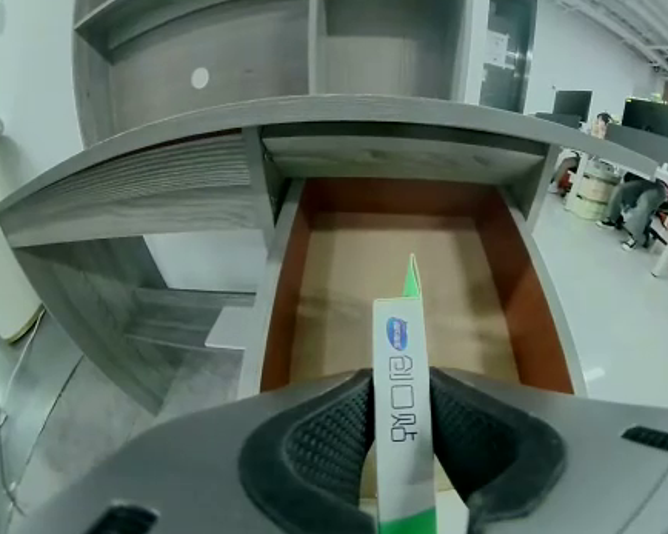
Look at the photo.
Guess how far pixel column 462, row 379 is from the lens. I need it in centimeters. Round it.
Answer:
8
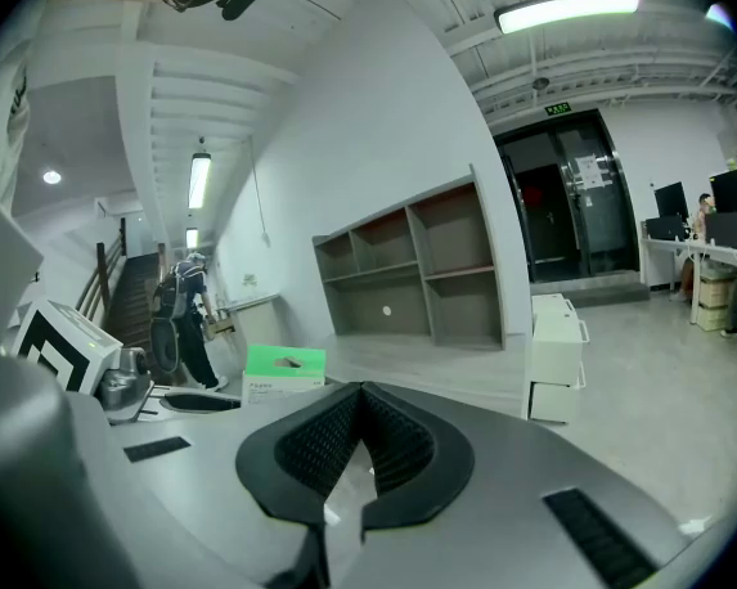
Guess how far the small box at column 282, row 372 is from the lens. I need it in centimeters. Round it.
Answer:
15
